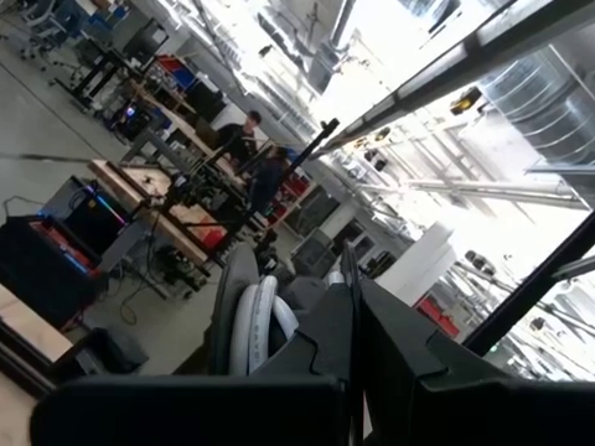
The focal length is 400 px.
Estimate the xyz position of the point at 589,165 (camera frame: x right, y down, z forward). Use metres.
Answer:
(1.810, -0.357, 2.401)

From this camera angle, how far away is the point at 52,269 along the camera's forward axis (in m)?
1.939

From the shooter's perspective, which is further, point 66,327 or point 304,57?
point 304,57

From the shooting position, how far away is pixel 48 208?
2.414m

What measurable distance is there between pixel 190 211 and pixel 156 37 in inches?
135.42

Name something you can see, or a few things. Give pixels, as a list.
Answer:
- reel [237, 315]

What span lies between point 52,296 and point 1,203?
3.118 feet

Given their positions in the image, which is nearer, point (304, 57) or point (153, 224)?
point (153, 224)

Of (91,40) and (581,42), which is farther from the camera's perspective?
(91,40)

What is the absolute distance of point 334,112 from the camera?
5.142m

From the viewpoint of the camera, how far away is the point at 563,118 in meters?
2.381

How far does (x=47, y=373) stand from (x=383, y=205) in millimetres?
4653

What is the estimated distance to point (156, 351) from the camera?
269.2 cm

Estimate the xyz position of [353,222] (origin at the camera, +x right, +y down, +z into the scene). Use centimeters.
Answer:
(71.4, -0.6, 503.0)

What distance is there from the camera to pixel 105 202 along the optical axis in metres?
2.382

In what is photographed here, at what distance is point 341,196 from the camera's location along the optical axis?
201.76 inches

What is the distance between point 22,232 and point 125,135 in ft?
11.270

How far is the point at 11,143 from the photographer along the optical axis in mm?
3241
